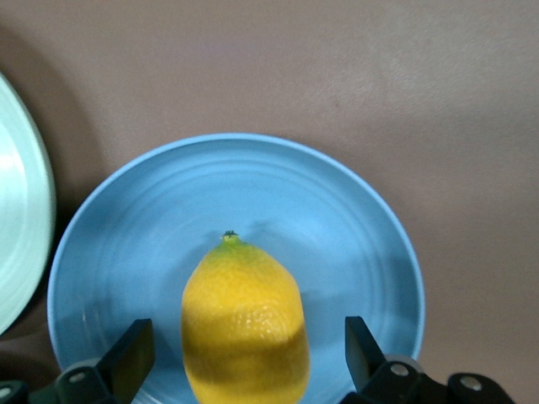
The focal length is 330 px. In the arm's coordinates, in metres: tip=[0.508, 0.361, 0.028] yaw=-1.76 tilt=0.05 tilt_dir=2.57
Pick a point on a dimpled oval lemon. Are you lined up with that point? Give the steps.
Dimpled oval lemon: pixel (243, 327)
Where the gripper would land: (250, 321)
Gap right in the picture ≈ 0.000 m
Gap up in the picture ≈ 0.014 m
Picture right, in the arm's axes = (cos(yaw), sin(yaw)) = (cos(-1.76), sin(-1.76)) = (-0.188, -0.982)
Picture up, in the arm's axes = (-sin(yaw), cos(yaw)) = (0.982, -0.188)
Move = gap right × picture right + gap up × picture up = 0.000 × (-0.188, -0.982) + 0.014 × (0.982, -0.188) = (0.014, -0.003) m
Target = tip + move = (0.508, 0.361) + (0.014, -0.003) = (0.522, 0.358) m
Distance to move = √(0.014² + (-0.003)²) = 0.014 m
Lined up (within 0.02 m)? 0.014 < 0.02, so yes
